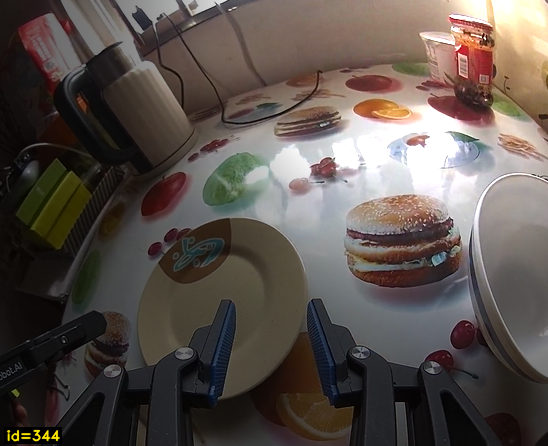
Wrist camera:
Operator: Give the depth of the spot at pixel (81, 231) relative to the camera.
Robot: 0.361 m.
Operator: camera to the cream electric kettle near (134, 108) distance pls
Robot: 0.295 m.
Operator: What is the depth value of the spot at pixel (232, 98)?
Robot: 0.498 m.
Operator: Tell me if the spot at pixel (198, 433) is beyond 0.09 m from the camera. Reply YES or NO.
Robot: YES.
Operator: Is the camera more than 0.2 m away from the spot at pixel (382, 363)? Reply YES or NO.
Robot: NO.
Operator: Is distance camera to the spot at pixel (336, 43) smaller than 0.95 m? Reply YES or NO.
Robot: YES.
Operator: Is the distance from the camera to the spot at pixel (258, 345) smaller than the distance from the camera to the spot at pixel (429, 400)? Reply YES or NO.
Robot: NO.
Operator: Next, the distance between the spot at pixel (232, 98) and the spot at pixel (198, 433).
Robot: 0.575 m.
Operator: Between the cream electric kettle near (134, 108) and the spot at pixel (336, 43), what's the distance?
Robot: 0.405 m.
